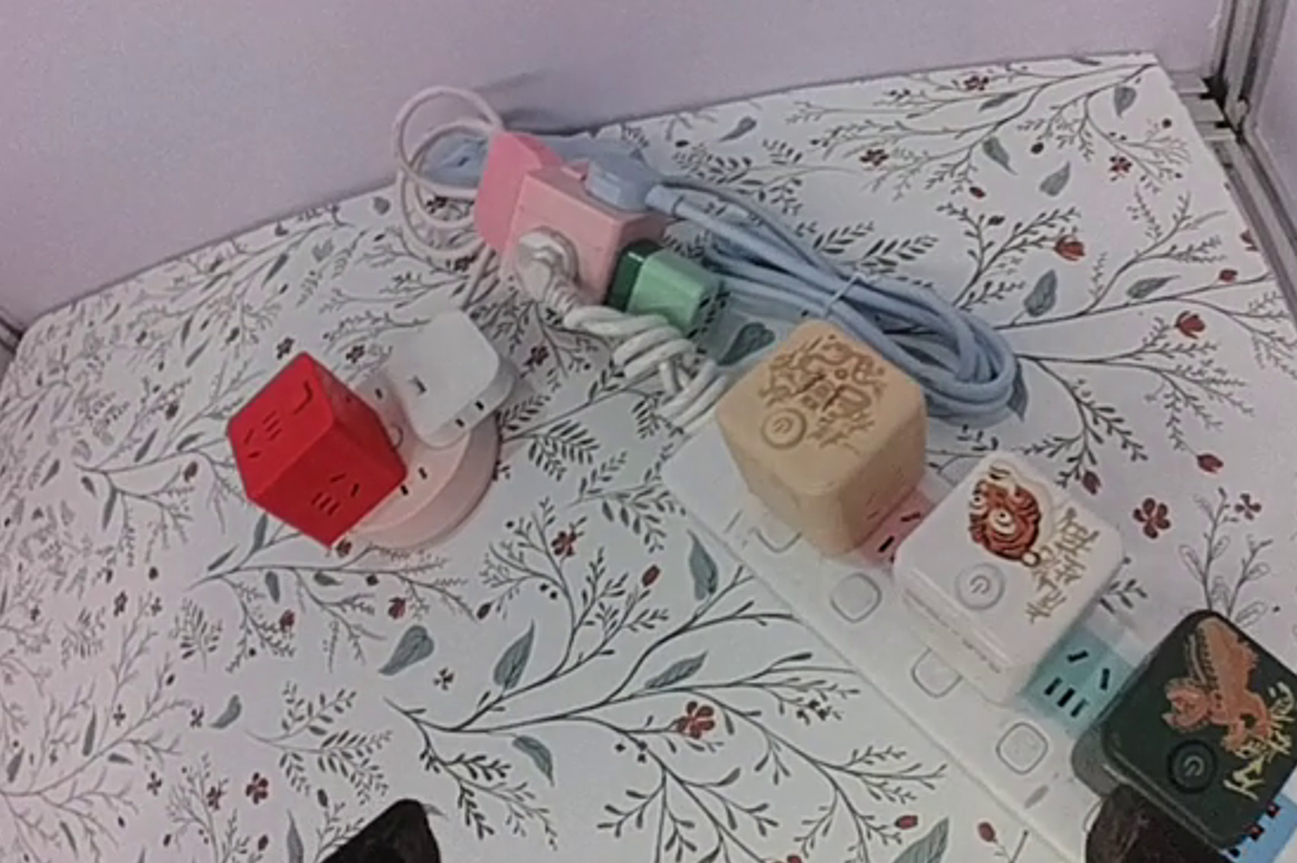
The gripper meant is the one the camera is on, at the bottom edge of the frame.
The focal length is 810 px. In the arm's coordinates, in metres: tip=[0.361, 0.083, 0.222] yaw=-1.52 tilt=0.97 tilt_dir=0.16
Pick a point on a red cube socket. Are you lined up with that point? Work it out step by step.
Red cube socket: at (314, 454)
Spot straight below the gripper: (853, 854)
Gap right in the picture ≈ -0.220 m
Gap up in the picture ≈ 0.157 m
Picture right, in the arm's axes = (cos(yaw), sin(yaw)) = (cos(-1.52), sin(-1.52)) = (0.051, -0.999)
Picture up, in the arm's axes = (-sin(yaw), cos(yaw)) = (0.999, 0.051)
Move = gap right × picture right + gap up × picture up = -0.220 × (0.051, -0.999) + 0.157 × (0.999, 0.051) = (0.146, 0.228) m
Target = tip + move = (0.361, 0.083) + (0.146, 0.228) = (0.507, 0.311) m
Length of the move = √(0.146² + 0.228²) = 0.271 m
Lined up (within 0.02 m)? 0.271 ≥ 0.02, so no
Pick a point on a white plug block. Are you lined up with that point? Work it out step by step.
White plug block: at (446, 375)
Spot straight below the gripper: (853, 854)
Gap right in the picture ≈ -0.179 m
Gap up in the picture ≈ 0.215 m
Picture right, in the arm's axes = (cos(yaw), sin(yaw)) = (cos(-1.52), sin(-1.52)) = (0.051, -0.999)
Picture up, in the arm's axes = (-sin(yaw), cos(yaw)) = (0.999, 0.051)
Move = gap right × picture right + gap up × picture up = -0.179 × (0.051, -0.999) + 0.215 × (0.999, 0.051) = (0.206, 0.190) m
Target = tip + move = (0.361, 0.083) + (0.206, 0.190) = (0.567, 0.273) m
Length of the move = √(0.206² + 0.190²) = 0.280 m
Lined up (within 0.02 m)? 0.280 ≥ 0.02, so no
